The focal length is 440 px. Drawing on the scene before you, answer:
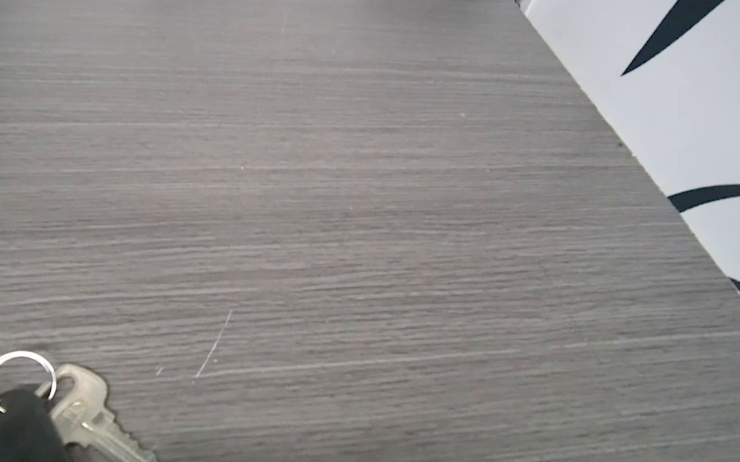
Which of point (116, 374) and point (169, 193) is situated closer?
point (116, 374)

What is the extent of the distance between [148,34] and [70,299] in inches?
7.51

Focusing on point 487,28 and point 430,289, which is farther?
point 487,28

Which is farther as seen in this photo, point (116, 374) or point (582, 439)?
point (582, 439)

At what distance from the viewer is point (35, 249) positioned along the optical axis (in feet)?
0.507

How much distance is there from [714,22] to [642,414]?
248 mm

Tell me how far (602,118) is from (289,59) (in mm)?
220

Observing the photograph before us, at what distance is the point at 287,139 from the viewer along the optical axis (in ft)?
0.782

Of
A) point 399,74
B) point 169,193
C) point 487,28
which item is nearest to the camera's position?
point 169,193

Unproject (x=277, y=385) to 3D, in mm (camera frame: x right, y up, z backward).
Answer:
(-33, -51, -148)

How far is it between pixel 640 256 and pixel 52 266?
0.920ft

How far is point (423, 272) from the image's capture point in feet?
0.665

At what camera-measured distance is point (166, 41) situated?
0.272 m

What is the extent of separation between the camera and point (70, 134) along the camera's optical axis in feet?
0.653

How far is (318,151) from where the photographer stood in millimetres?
238

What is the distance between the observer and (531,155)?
295 millimetres

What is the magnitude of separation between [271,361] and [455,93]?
0.739 ft

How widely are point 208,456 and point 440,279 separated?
0.121m

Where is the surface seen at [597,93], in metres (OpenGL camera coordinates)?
(0.166, 0.093, -0.391)

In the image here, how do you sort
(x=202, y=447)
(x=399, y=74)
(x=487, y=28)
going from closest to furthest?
(x=202, y=447) < (x=399, y=74) < (x=487, y=28)

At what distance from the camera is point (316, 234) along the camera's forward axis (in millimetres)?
199

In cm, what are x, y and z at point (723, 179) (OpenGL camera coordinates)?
(20.0, 2.4, -30.8)

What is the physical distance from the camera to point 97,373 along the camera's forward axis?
13.1 cm
